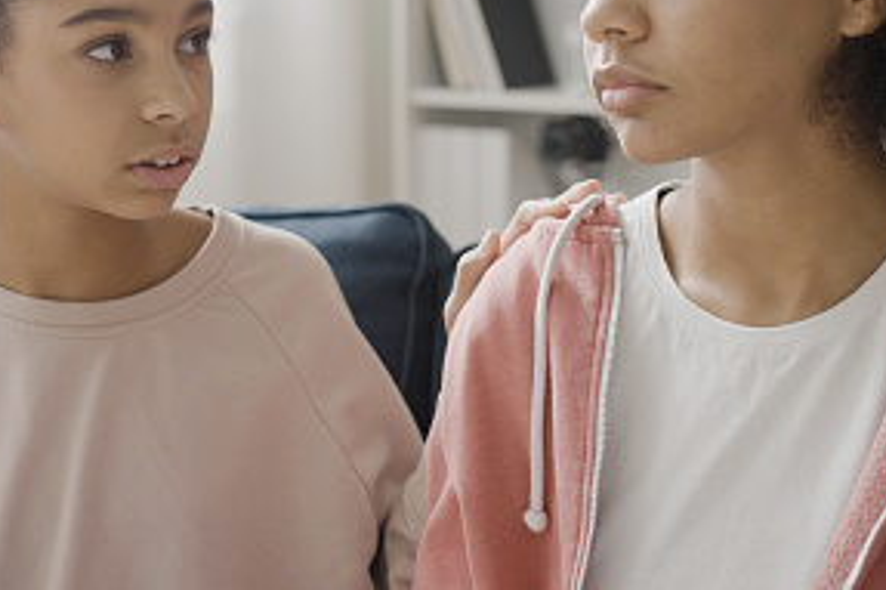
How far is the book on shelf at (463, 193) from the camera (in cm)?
351.2
